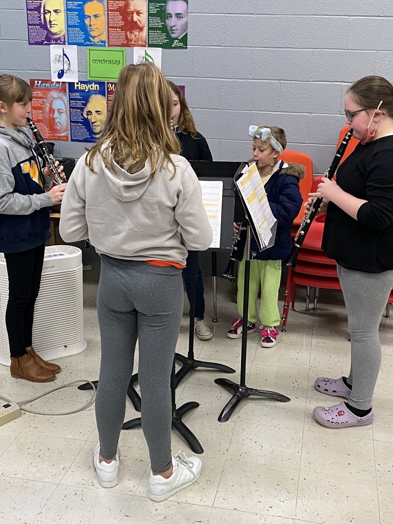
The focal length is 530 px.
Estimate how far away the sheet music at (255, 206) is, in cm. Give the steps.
Edges: (242, 166), (272, 246)
True size ≈ 32.4 cm
Size in the image = √((272 - 242)² + (246 - 166)²) = 85 px
Depth = focal length × true size / size in the image = 530 × 32.4 / 85 = 202.0 cm
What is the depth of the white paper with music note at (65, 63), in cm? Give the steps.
Edges: (64, 45), (64, 82)
True size ≈ 24.3 cm
Size in the image = 82 - 45 = 37 px
Depth = focal length × true size / size in the image = 530 × 24.3 / 37 = 348.1 cm
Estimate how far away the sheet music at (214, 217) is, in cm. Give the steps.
Edges: (213, 180), (210, 247)
True size ≈ 25.4 cm
Size in the image = √((213 - 210)² + (247 - 180)²) = 67 px
Depth = focal length × true size / size in the image = 530 × 25.4 / 67 = 200.9 cm
